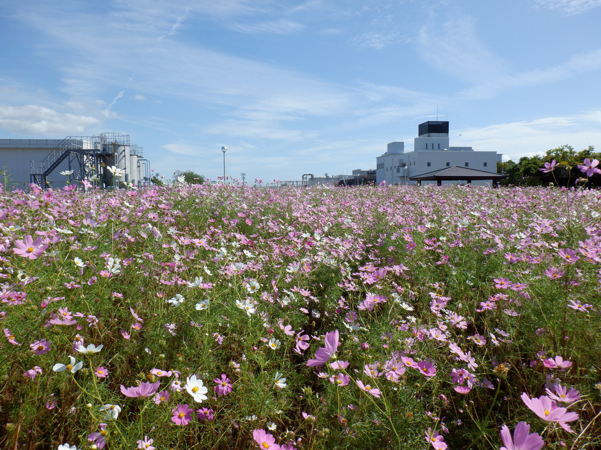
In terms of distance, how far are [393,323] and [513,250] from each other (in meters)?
1.43

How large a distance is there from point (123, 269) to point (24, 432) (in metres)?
0.87

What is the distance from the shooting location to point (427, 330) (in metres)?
1.53

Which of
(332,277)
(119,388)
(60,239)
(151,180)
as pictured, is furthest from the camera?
(151,180)

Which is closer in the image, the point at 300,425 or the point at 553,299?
the point at 300,425

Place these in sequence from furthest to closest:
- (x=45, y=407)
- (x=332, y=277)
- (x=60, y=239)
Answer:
(x=332, y=277), (x=60, y=239), (x=45, y=407)

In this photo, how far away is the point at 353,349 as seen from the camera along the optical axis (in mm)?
1530

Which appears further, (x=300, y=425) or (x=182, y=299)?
(x=182, y=299)

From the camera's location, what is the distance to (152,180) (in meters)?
7.10

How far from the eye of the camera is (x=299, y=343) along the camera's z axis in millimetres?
1676

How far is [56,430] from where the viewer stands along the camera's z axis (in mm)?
1206

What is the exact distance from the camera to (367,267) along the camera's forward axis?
2230 millimetres

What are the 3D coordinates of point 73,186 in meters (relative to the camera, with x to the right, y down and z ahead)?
(-2.15, -0.37, 3.34)

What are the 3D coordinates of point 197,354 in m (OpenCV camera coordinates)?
(-0.45, 0.57, 1.54)

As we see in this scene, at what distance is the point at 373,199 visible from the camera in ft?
18.8

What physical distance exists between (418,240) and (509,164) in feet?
149

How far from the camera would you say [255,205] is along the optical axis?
4750 mm

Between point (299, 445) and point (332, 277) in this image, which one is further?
point (332, 277)

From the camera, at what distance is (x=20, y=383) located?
1.27 m

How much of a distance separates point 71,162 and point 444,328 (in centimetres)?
2336

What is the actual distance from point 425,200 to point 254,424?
458cm

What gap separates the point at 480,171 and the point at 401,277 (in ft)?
38.2

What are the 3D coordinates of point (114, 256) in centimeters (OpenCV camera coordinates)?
(-102, 17, 193)
